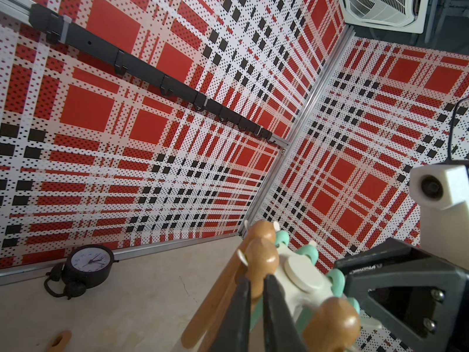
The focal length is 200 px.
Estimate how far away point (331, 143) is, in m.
0.80
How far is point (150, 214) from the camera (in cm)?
61.0
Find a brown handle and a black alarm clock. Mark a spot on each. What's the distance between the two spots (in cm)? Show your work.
Brown handle: at (332, 331), depth ~ 9.5 cm
Black alarm clock: at (86, 270), depth ~ 43.1 cm
Difference across the image ~ 42.7 cm
Depth difference = 43.1 - 9.5 = 33.6 cm
Straight-line distance = sqrt(difference across the image**2 + depth difference**2) = sqrt(42.7**2 + 33.6**2) = 54.3 cm
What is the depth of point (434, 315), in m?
0.14
